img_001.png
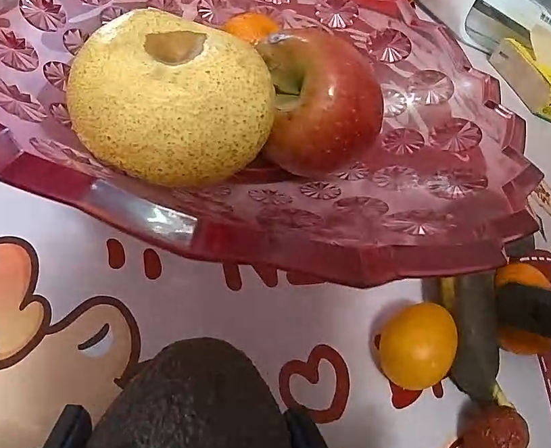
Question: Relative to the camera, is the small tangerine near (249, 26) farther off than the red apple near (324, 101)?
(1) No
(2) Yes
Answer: 2

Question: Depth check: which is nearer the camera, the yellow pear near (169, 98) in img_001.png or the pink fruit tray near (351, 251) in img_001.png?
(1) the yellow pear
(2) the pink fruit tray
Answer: 2

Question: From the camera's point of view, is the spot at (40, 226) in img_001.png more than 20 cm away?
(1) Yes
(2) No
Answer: 2

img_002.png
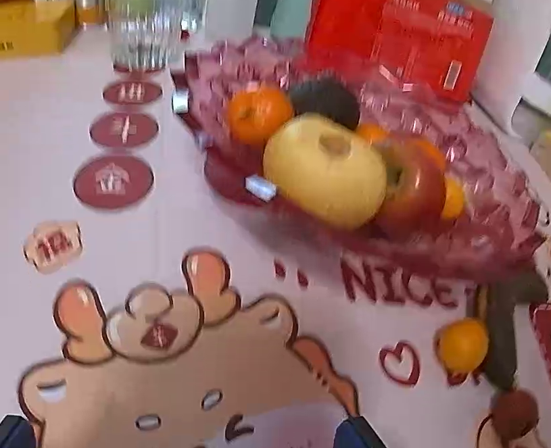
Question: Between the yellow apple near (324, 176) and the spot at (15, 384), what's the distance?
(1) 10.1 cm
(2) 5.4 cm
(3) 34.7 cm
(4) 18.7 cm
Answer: 4

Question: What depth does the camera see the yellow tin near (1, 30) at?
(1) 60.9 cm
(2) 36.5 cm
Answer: 2

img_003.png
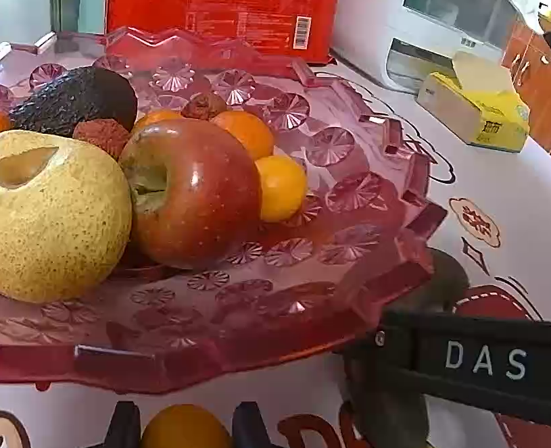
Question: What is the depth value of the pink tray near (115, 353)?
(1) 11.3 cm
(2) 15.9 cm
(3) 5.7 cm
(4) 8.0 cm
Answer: 4

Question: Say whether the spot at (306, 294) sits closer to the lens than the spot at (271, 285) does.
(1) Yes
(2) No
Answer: 1

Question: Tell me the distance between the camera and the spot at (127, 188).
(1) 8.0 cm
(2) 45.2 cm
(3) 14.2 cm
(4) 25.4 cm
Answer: 3

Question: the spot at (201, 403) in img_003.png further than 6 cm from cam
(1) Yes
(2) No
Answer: 1

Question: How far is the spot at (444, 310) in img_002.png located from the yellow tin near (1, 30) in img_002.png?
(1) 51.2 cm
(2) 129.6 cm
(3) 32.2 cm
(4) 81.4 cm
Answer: 1

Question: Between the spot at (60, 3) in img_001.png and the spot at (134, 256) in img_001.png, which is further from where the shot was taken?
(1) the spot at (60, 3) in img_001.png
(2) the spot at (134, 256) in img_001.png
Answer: 1

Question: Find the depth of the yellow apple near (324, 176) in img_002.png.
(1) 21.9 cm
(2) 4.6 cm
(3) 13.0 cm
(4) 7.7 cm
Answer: 1

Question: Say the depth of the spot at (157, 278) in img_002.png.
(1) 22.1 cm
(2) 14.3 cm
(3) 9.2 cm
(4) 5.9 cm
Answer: 1

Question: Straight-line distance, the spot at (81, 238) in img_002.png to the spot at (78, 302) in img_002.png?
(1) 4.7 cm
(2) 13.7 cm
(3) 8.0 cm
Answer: 1

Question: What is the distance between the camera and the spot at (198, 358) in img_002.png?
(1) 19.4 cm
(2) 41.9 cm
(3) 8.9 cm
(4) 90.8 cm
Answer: 1

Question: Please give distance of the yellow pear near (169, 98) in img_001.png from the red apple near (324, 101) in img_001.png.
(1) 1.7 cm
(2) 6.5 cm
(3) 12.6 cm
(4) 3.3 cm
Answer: 2

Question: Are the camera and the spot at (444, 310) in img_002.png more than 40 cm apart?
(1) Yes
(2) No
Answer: 2

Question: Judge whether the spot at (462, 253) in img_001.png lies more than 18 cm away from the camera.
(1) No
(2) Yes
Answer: 1

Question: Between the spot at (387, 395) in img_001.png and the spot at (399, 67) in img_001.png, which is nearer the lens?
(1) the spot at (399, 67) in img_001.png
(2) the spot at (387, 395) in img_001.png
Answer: 2

